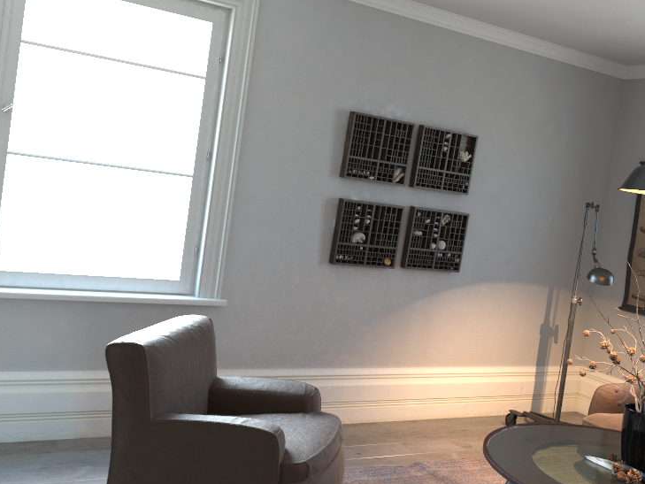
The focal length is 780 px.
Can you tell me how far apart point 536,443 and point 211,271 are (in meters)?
2.04

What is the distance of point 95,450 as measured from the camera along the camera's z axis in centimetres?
413

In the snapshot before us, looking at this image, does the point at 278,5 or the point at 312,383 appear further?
the point at 312,383

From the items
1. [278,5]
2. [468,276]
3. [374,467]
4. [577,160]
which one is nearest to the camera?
[374,467]

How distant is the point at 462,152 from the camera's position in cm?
529

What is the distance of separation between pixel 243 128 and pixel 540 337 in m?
2.89

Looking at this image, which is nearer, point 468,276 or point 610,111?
point 468,276

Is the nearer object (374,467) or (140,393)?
(140,393)

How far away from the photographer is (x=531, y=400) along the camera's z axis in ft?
19.4

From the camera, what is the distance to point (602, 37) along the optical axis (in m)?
5.12

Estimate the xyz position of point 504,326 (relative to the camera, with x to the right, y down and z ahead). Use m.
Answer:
(1.34, 0.63, 5.74)

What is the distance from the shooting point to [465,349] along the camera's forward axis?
5.59m

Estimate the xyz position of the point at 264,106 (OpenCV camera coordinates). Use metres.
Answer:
(-0.34, -0.79, 4.59)

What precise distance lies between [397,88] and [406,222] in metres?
0.88

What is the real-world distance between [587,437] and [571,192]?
8.62 ft

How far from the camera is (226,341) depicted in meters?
4.67

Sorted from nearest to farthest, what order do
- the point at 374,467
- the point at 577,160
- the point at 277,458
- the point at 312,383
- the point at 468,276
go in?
1. the point at 277,458
2. the point at 374,467
3. the point at 312,383
4. the point at 468,276
5. the point at 577,160

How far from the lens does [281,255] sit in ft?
15.6

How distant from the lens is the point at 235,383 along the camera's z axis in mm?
3800

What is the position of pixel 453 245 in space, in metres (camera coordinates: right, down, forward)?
(0.90, 0.02, 5.34)

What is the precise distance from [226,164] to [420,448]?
81.7 inches

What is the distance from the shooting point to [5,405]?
13.4 feet

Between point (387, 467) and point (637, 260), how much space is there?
2711 millimetres
